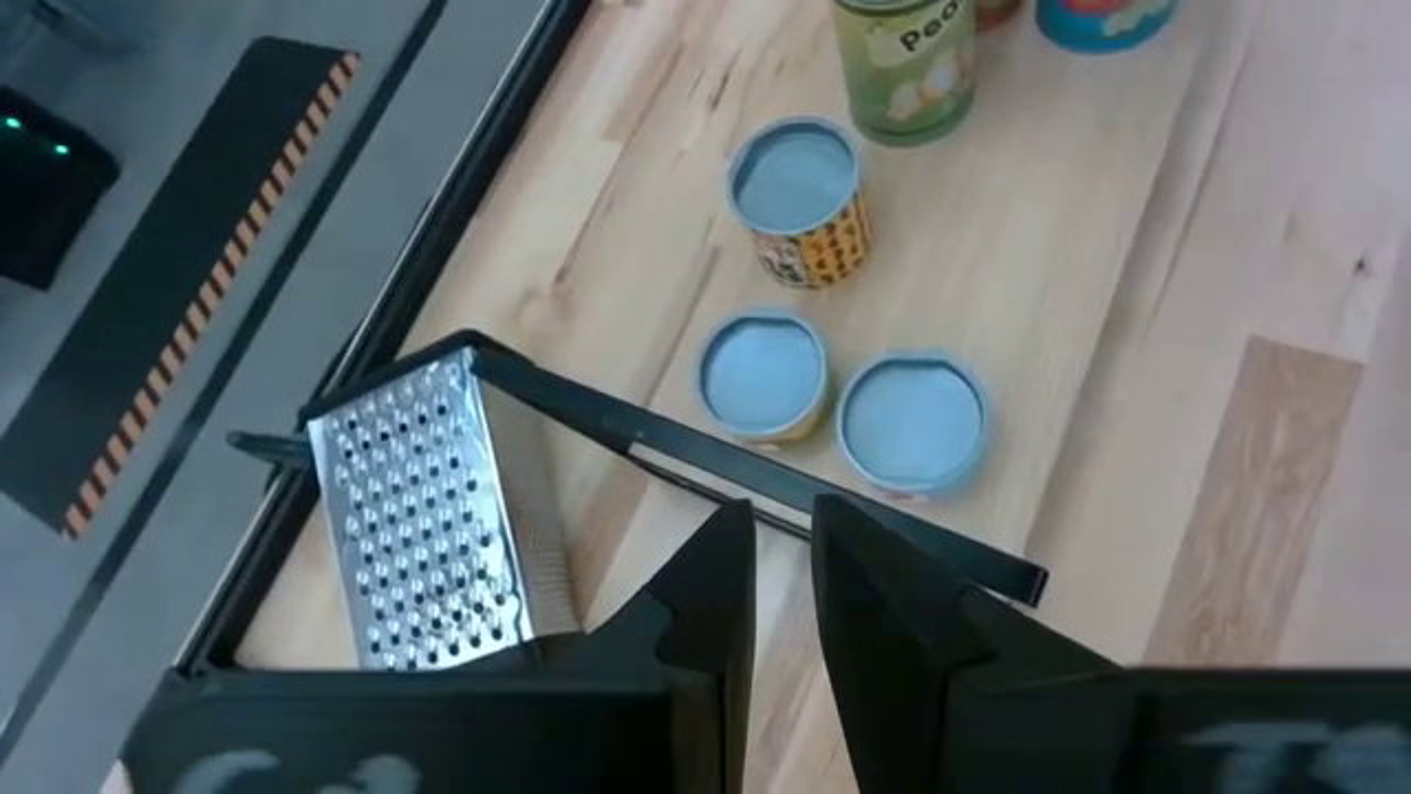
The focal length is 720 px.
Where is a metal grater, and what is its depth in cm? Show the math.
Location: (428, 448)
Edge pixels: (411, 371), (477, 655)
Size in the image = √((477 − 411)² + (655 − 371)²) = 292 px
Physical size ≈ 16.2 cm
Depth = focal length × physical size / size in the image = 720 × 16.2 / 292 = 39.9 cm
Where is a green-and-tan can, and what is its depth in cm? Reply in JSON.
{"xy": [905, 36], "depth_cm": 31.6}
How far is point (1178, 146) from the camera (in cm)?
38.7
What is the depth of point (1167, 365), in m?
0.35
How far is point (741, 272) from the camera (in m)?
0.40
